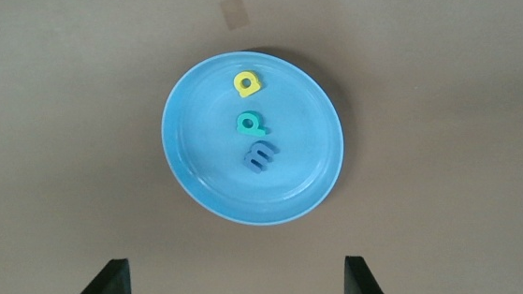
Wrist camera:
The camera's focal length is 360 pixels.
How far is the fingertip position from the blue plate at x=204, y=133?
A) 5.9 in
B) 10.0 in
B)
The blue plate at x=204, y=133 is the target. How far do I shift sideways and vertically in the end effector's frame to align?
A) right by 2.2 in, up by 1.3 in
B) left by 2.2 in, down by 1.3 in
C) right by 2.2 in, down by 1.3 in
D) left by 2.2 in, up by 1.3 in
D)
